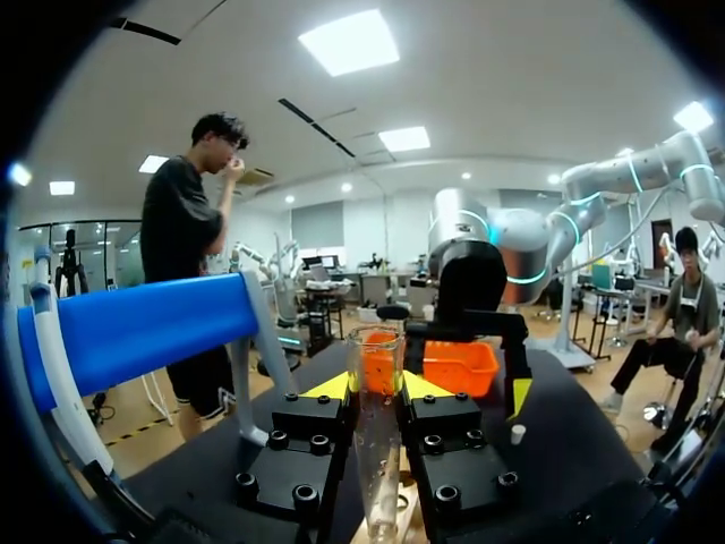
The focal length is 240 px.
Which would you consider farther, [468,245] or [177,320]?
[468,245]

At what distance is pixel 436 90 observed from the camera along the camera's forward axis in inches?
67.07

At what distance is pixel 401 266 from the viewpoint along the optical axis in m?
5.004

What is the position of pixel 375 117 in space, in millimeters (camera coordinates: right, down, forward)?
(15, -1874, 2246)

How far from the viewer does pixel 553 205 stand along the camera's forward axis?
13.891ft

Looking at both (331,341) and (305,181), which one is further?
(305,181)

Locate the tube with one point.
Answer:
(376, 431)

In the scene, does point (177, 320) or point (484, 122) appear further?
point (484, 122)

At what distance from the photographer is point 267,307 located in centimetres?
24.9

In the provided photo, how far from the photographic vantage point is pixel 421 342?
22.8 cm

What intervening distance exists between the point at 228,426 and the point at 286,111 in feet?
8.792

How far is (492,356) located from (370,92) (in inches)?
94.63

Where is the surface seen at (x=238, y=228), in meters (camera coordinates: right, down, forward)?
(-3.009, -1.227, 4.639)

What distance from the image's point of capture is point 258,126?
6.793 feet

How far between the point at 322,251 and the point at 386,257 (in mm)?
1710

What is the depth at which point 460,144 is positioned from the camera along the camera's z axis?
2900 mm

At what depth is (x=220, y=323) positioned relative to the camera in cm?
19.2

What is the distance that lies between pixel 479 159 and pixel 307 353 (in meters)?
3.699
